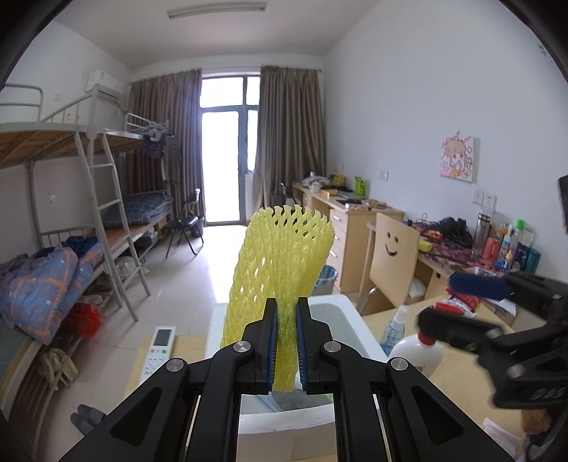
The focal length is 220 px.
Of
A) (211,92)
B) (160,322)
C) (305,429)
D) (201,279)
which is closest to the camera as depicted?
(305,429)

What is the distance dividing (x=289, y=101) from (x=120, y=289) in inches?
132.95

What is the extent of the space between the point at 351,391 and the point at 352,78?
10.145 ft

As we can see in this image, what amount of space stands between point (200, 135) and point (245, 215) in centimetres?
156.9

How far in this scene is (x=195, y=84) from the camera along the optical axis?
255.1 cm

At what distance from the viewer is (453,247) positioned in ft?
2.971

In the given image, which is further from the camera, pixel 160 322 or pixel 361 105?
pixel 361 105

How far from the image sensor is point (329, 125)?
301.5cm

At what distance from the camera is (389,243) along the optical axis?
102.0 cm

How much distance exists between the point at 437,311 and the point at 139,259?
2.724m

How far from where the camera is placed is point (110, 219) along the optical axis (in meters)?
2.118

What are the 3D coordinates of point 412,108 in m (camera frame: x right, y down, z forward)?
(1.039, -1.144, 1.304)

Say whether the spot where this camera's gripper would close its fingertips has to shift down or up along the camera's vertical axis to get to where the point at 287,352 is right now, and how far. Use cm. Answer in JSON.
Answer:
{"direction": "down", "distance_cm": 2.4}

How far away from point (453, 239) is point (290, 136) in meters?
2.897

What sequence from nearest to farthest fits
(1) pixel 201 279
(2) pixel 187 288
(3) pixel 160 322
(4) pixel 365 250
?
(3) pixel 160 322 < (4) pixel 365 250 < (2) pixel 187 288 < (1) pixel 201 279

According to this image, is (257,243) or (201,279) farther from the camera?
(201,279)

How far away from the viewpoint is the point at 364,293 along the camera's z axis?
139.2 centimetres

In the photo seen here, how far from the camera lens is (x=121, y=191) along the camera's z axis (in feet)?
9.016

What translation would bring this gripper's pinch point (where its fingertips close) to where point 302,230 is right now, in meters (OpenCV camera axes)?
(0.011, -0.045, 0.004)

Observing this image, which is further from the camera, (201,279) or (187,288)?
(201,279)

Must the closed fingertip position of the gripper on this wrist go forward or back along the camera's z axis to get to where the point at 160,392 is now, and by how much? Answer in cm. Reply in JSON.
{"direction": "back", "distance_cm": 8.0}

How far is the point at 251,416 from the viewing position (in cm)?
13.0

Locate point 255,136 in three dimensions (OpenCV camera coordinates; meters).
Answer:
(-0.502, -1.813, 3.223)

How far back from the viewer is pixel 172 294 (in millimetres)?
1746

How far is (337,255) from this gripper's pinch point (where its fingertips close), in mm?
1782

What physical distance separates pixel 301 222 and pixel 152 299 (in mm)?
1975

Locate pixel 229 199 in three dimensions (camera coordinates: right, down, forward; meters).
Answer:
(-0.940, -0.812, 3.539)
